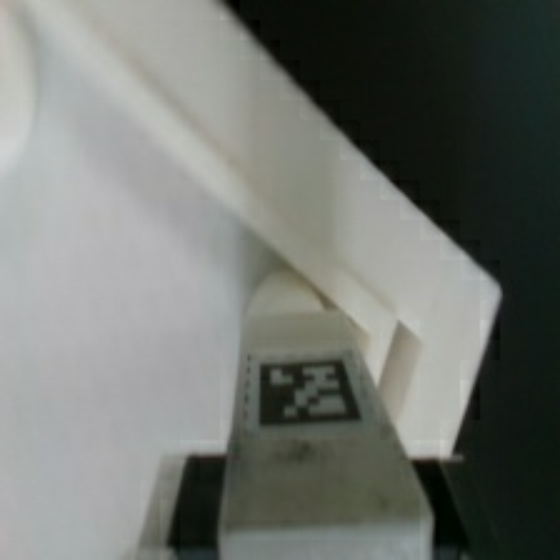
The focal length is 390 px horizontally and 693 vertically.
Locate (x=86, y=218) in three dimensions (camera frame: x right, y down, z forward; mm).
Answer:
(-70, -11, 141)

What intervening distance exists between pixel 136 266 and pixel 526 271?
154mm

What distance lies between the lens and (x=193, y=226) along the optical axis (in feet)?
0.47

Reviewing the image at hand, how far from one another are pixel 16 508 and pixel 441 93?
184mm

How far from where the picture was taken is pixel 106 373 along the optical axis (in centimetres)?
14.7

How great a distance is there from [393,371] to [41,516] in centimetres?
13.4

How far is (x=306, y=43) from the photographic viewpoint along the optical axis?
14.4 cm

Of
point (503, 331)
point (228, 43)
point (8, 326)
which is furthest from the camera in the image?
point (503, 331)

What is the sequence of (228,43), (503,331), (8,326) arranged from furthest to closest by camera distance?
(503,331), (8,326), (228,43)

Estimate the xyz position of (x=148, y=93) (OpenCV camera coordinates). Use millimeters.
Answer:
(-40, -30, 116)

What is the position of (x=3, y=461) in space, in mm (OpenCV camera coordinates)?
(-104, 39, 147)

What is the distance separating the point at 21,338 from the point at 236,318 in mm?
77

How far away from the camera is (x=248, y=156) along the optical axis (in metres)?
0.12

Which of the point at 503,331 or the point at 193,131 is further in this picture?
the point at 503,331

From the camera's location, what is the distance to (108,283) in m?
0.14

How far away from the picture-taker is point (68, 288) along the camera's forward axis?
14.3 cm

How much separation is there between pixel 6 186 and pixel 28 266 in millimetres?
17

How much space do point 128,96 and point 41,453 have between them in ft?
0.28

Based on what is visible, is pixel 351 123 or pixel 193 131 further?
pixel 351 123

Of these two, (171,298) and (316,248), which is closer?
(316,248)

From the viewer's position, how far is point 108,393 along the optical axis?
14.8 cm

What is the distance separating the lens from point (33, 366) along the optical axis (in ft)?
0.47

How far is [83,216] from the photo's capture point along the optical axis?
0.14 meters
